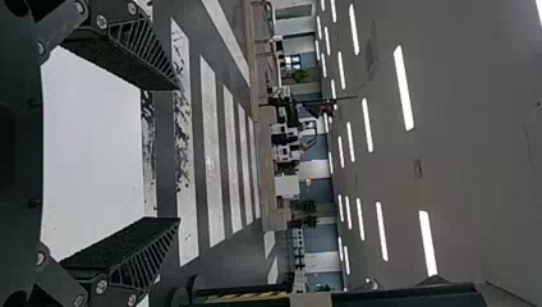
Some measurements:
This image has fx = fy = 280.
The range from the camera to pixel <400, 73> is 4.1m.
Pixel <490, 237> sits 2.5m from the camera.
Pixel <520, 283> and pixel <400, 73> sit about 3.0m from each other.
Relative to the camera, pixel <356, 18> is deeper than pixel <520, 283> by 4.4m.
